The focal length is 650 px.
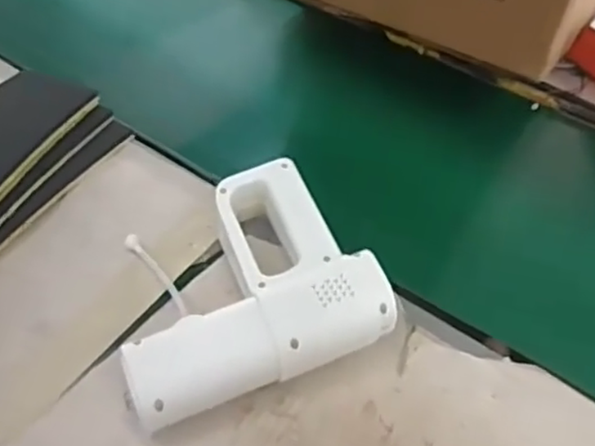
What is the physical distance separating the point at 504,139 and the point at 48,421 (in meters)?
0.718

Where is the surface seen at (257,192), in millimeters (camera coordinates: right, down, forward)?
(-38, -29, 599)

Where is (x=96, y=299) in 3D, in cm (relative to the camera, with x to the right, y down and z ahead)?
(-17.5, 6.5, 56.2)

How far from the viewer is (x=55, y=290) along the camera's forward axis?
0.567 m

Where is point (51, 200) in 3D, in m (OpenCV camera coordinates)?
(-0.237, -0.022, 0.617)

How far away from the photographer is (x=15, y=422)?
0.499m

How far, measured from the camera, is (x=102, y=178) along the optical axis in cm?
65.6

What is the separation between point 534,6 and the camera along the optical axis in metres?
0.742

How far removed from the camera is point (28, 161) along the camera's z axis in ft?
2.009

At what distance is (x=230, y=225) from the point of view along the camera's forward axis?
0.560 m

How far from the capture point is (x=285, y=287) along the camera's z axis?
52.2 cm

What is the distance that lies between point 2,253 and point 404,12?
55.2cm

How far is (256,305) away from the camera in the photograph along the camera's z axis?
0.501m

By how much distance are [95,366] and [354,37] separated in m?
0.626

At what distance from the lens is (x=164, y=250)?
0.593 m

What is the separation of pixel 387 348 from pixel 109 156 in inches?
13.60
